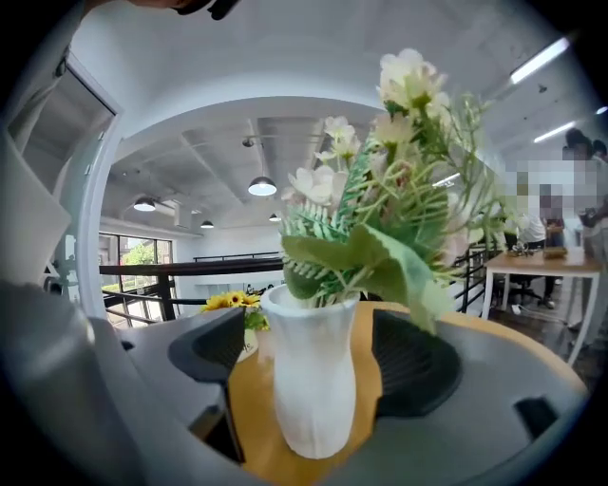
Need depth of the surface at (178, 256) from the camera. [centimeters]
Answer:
484.6 cm
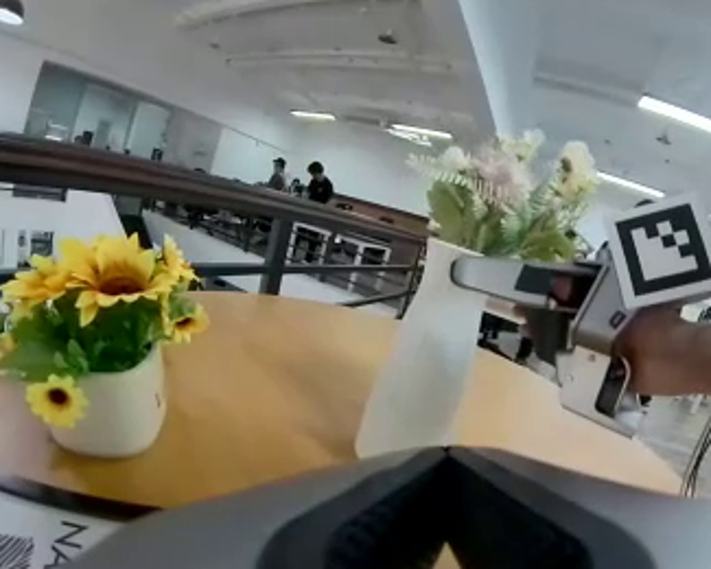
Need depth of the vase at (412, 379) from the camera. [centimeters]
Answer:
26.2 cm
